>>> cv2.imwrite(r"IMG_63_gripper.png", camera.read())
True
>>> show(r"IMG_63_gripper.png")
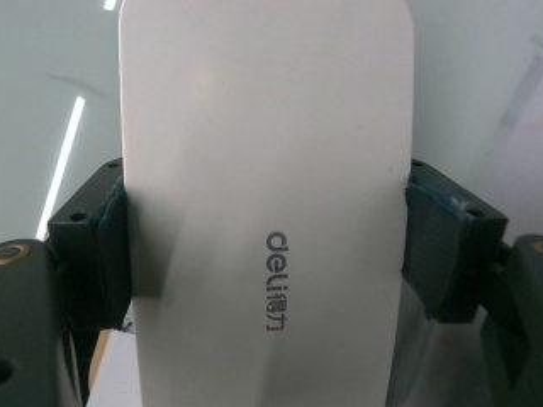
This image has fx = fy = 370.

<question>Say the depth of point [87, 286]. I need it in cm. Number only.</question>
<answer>6.5</answer>
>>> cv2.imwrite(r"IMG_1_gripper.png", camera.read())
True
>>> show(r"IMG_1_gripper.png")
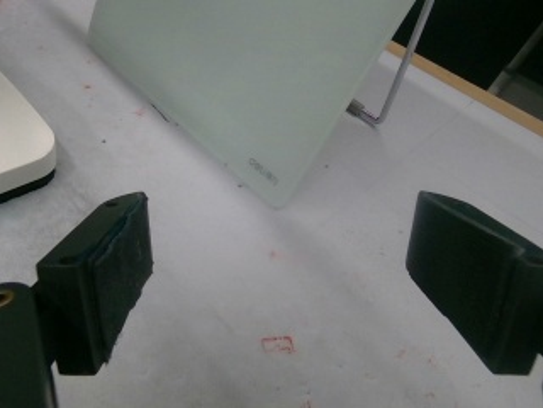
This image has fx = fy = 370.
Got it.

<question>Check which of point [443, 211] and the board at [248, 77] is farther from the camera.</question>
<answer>board at [248, 77]</answer>
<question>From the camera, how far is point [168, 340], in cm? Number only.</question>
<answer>14.6</answer>
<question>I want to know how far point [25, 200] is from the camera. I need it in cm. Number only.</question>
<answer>17.2</answer>
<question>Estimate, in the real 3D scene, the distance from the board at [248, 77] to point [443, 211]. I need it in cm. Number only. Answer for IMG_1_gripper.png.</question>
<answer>14.6</answer>
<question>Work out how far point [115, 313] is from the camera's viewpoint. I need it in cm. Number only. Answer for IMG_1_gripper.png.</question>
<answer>7.4</answer>
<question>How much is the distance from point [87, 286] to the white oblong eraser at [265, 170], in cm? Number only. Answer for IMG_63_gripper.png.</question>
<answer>4.1</answer>
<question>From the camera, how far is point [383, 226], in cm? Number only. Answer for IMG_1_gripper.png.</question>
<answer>22.5</answer>
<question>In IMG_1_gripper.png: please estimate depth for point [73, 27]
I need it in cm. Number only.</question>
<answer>29.2</answer>
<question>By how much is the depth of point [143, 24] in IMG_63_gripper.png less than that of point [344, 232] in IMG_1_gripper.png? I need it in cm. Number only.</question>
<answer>14.3</answer>
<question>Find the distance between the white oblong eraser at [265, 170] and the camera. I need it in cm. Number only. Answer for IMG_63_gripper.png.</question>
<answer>7.8</answer>
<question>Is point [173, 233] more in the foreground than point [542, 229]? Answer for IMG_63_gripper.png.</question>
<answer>Yes</answer>
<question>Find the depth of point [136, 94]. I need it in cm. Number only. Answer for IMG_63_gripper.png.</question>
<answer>7.3</answer>
